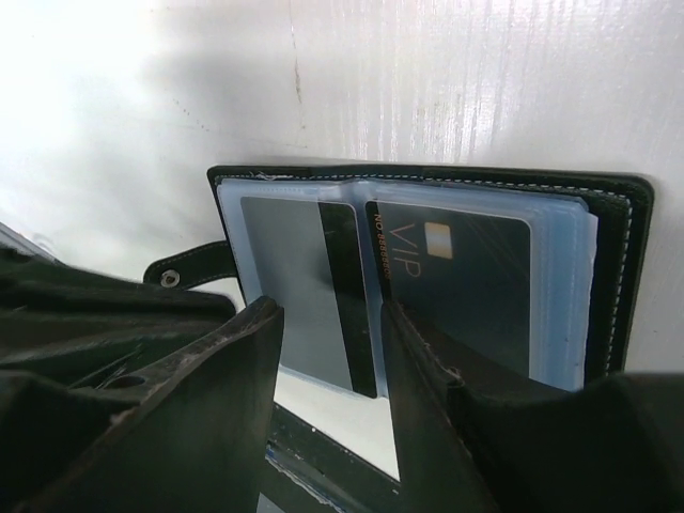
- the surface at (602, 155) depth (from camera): 9.9 centimetres
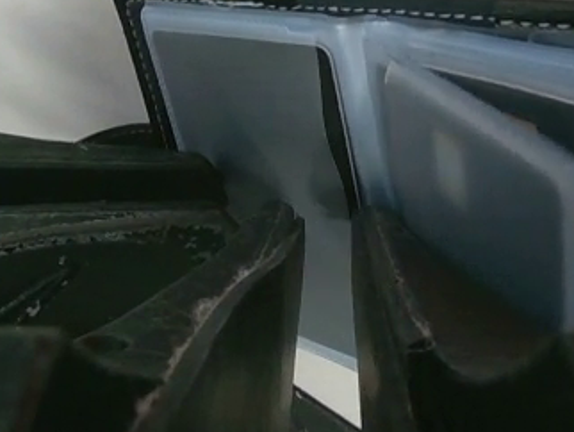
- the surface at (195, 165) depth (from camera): 17.2 centimetres
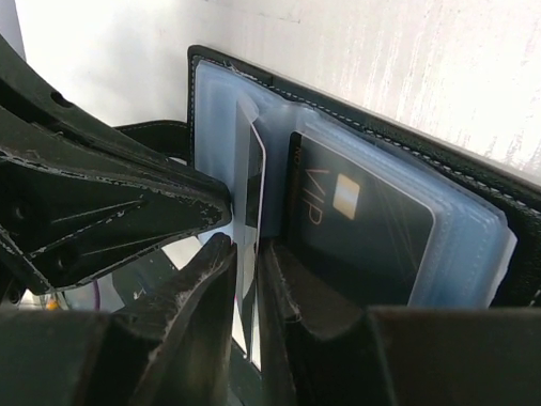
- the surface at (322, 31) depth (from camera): 12.3 centimetres
